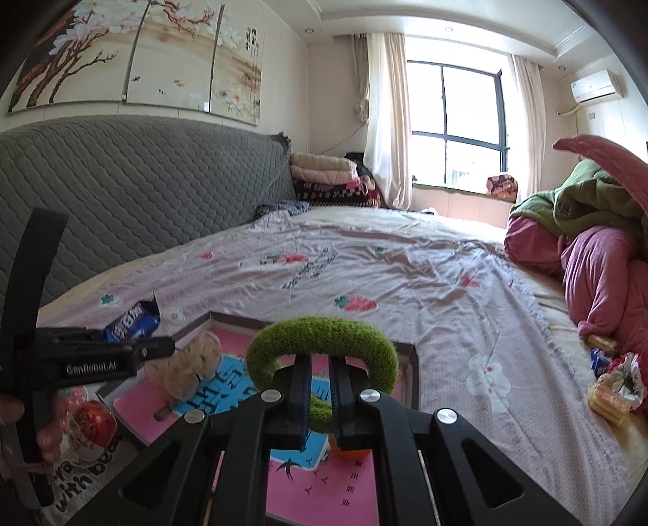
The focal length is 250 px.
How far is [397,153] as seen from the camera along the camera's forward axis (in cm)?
226.6

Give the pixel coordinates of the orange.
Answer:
[350, 452]

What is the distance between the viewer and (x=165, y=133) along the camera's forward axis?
0.732 meters

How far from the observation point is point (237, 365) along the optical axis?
285 millimetres

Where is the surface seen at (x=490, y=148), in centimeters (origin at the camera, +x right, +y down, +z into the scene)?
(231.6, -185.4, 246.4)

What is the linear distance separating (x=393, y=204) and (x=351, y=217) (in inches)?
51.92

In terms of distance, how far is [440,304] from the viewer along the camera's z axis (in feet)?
1.375

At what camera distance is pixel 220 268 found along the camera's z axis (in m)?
0.573

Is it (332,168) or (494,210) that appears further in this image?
(494,210)

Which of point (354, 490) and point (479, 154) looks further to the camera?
point (479, 154)

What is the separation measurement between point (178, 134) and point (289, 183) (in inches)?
41.76

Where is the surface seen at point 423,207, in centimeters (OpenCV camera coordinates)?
(115.0, -85.3, 255.3)

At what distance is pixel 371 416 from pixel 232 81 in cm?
193.5

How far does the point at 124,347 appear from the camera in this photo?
111 mm

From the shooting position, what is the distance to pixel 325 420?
0.382 feet

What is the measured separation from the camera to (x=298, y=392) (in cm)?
8.0

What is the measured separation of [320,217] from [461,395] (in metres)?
1.206

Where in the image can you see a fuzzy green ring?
(324, 336)

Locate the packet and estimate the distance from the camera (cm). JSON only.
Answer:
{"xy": [132, 324], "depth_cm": 15.3}

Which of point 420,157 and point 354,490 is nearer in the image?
point 354,490
